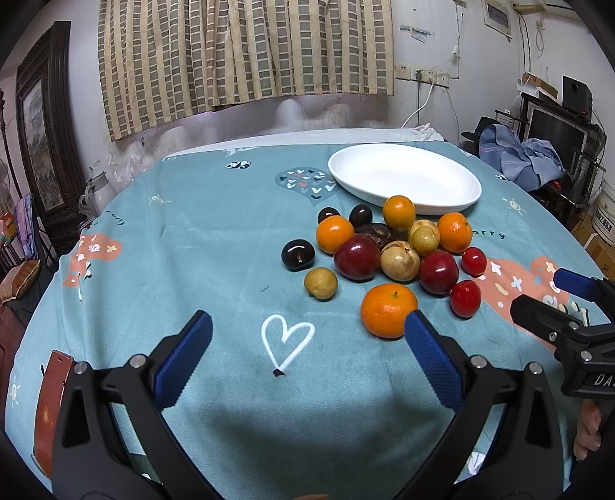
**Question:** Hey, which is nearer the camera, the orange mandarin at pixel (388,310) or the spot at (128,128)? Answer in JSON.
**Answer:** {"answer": "orange mandarin at pixel (388,310)"}

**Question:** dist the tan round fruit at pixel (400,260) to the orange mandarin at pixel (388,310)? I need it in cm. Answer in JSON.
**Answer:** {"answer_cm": 5.6}

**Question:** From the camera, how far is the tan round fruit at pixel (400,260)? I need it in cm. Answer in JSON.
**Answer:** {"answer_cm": 19.3}

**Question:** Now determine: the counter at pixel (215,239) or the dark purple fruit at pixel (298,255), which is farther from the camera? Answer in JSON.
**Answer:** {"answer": "counter"}

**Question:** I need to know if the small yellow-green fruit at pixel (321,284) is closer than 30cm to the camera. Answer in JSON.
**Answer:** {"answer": true}

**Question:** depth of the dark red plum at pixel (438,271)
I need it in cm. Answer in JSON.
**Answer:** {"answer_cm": 17.4}

